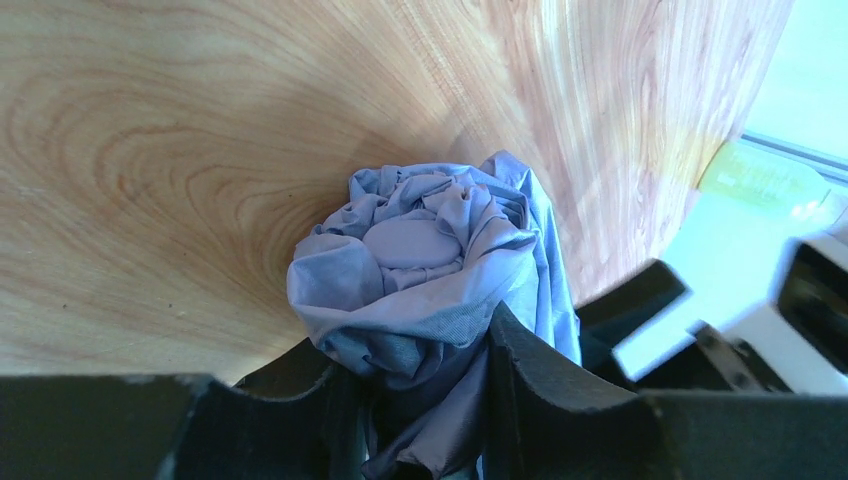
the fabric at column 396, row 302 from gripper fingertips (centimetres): 5.6
